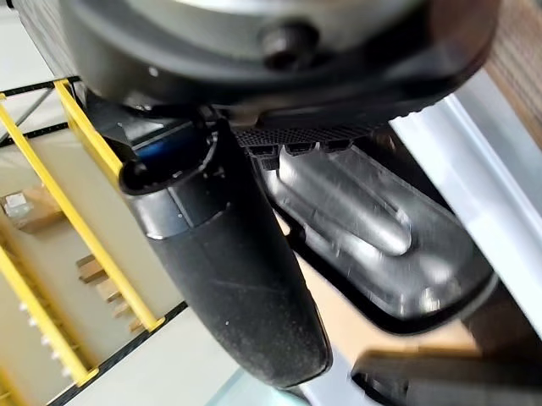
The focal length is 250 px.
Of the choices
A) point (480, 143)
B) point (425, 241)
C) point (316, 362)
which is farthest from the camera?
point (425, 241)

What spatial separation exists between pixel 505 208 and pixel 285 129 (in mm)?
131

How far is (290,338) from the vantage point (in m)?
0.08

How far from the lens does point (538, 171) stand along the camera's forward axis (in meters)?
0.13

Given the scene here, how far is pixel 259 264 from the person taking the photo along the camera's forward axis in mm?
70

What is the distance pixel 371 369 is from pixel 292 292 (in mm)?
382

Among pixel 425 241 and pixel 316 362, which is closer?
pixel 316 362

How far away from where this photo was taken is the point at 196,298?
0.233 ft

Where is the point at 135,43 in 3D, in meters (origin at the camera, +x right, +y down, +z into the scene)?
(-0.022, -0.028, 0.043)

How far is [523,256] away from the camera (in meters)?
0.13

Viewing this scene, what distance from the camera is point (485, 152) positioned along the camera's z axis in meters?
0.13

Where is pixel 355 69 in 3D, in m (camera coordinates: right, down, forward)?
(0.016, -0.026, 0.047)

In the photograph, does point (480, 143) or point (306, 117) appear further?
point (480, 143)

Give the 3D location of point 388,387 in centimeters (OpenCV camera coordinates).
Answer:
(16.5, 24.4, 35.5)

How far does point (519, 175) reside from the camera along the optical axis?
0.439 ft

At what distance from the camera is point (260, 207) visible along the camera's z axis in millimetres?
70

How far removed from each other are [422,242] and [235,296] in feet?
0.73

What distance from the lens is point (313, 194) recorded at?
294mm

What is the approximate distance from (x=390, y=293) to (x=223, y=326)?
9.92 inches

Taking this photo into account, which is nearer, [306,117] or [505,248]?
[306,117]

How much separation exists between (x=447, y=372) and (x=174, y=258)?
1.141 ft

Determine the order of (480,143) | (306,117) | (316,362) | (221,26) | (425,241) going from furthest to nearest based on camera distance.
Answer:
1. (425,241)
2. (480,143)
3. (316,362)
4. (306,117)
5. (221,26)

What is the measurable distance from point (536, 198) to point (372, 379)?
345mm
